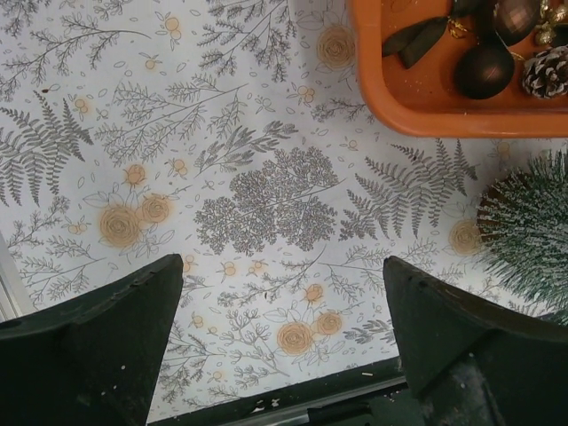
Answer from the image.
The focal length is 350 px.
Is the orange tray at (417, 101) sitting left or right of the fingertips?
Right
How far in front of the tool tip does the orange tray sit along the gripper's axis, ignoring sideways offset in m?
0.220 m
